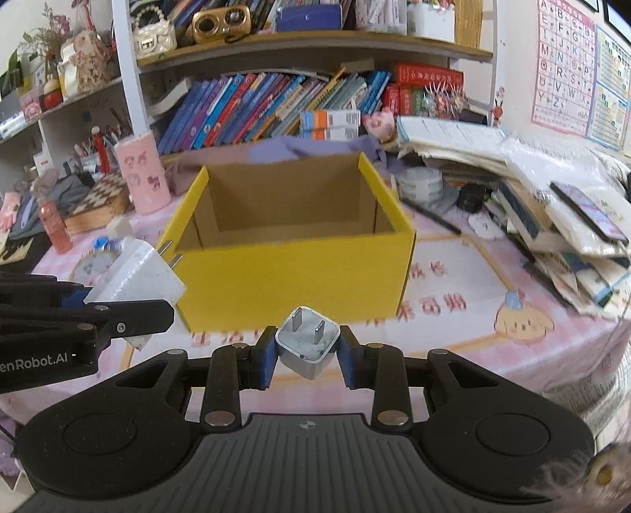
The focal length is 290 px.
[request] depth from camera for pixel <199, 188>
[reply] 37.8 cm
[request] Judging from the image, how far is pixel <518, 293> from pixel <394, 328>?
[reply] 20.8 cm
[request] Now determine: pixel <415, 142> or pixel <370, 232>, which is farther from the camera?
[reply] pixel <415, 142>
